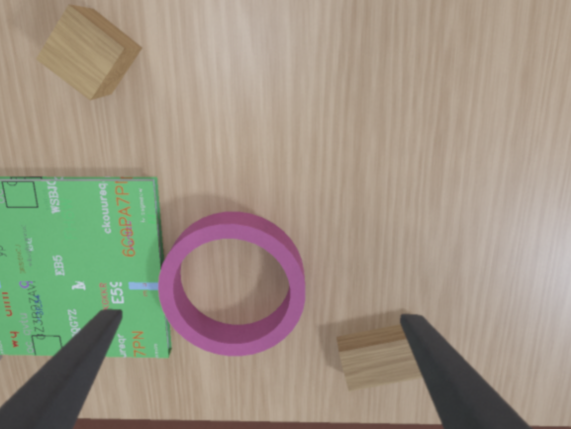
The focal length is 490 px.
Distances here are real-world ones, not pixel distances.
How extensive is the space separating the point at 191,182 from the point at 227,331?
107 millimetres

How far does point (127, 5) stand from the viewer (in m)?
0.278

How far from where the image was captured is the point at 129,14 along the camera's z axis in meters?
0.280

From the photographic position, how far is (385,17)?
0.281 meters

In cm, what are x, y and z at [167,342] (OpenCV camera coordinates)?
(-8.6, 9.3, 35.0)

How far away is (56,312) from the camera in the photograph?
0.332 metres

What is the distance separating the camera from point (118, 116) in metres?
0.299

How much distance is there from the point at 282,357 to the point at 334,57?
21.0 centimetres

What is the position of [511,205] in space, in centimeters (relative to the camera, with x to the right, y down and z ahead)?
(14.3, -0.6, 31.8)

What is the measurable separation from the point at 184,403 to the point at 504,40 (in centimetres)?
32.9

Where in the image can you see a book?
[32,264]

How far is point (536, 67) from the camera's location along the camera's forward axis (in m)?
0.290

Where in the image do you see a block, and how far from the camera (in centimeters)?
(88, 52), 25.3 centimeters

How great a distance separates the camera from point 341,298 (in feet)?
1.117

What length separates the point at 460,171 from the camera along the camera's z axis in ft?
1.018
